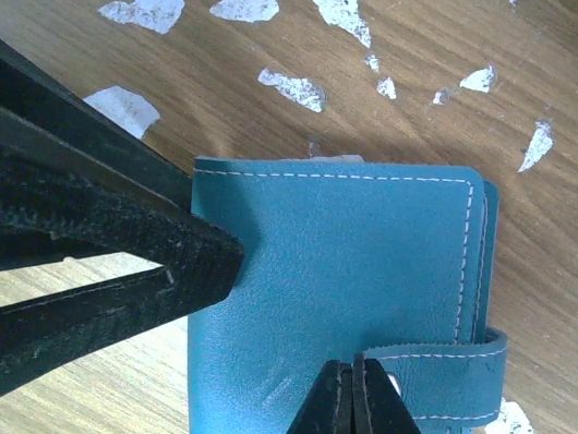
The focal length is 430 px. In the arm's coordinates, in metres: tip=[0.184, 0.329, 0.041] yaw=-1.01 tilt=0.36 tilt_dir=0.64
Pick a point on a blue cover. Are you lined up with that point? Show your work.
Blue cover: pixel (369, 256)
Going straight down, the gripper lands at: (355, 338)
Error right in the picture ≈ 0.004 m
Error up in the picture ≈ 0.028 m
Picture right, in the arm's axes = (cos(yaw), sin(yaw)) = (cos(-1.01), sin(-1.01)) = (0.532, -0.847)
Picture up, in the arm's axes = (-sin(yaw), cos(yaw)) = (0.847, 0.532)
Move = error right × picture right + error up × picture up = 0.004 × (0.532, -0.847) + 0.028 × (0.847, 0.532) = (0.026, 0.012) m
Goal = tip + move = (0.184, 0.329) + (0.026, 0.012) = (0.210, 0.341) m
Length of the move = √(0.026² + 0.012²) = 0.029 m
Lined up (within 0.02 m)? 0.029 ≥ 0.02, so no
